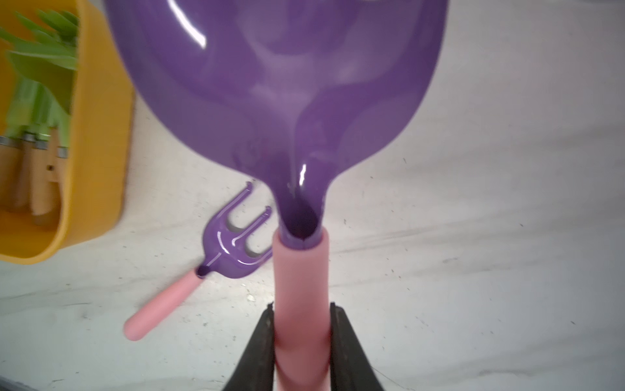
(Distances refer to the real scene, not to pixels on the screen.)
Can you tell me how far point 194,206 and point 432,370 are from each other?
0.958ft

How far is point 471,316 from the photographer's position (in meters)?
0.212

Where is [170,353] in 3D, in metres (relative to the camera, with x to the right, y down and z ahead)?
(-0.153, 0.168, 0.250)

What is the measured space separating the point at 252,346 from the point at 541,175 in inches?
10.91

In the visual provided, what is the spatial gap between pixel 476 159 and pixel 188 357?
0.360 m

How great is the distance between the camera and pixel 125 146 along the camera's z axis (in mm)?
243

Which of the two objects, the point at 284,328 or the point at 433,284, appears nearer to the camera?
the point at 284,328

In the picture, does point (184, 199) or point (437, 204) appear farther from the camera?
point (184, 199)

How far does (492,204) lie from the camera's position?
20.7 cm

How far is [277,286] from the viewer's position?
0.076 meters

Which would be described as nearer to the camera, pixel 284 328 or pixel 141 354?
pixel 284 328

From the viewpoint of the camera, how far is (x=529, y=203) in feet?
0.667

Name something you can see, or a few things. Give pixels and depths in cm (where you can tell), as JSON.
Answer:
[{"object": "storage box", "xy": [98, 135], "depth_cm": 21.3}, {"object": "purple rake", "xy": [287, 85]}, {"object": "worktop", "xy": [473, 236], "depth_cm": 20.9}]

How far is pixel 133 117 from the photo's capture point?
0.800 feet

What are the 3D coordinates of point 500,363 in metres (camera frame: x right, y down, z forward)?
(0.189, 0.151, 0.210)

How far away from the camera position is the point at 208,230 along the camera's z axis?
0.235 m

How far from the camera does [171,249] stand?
0.244 metres

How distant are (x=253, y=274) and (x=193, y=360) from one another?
119 millimetres
